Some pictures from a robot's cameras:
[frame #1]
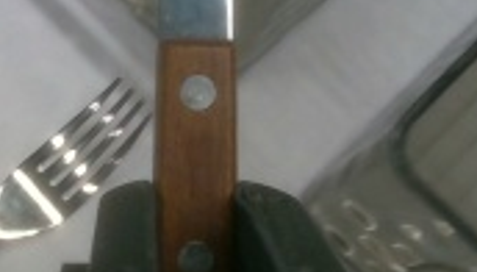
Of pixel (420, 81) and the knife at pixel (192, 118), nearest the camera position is the knife at pixel (192, 118).
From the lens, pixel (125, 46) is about 21.6 cm away.
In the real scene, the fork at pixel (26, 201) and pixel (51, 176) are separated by 1.2 cm, point to point.
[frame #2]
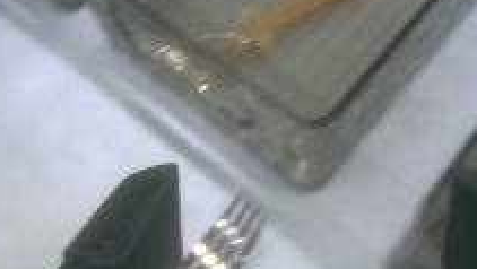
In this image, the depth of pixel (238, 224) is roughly 23.4 cm.
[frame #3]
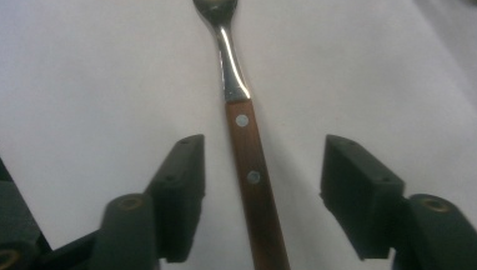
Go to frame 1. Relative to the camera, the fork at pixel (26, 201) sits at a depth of 19.4 cm.
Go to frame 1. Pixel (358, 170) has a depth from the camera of 21.7 cm.
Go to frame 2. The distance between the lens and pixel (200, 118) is 26.0 cm.
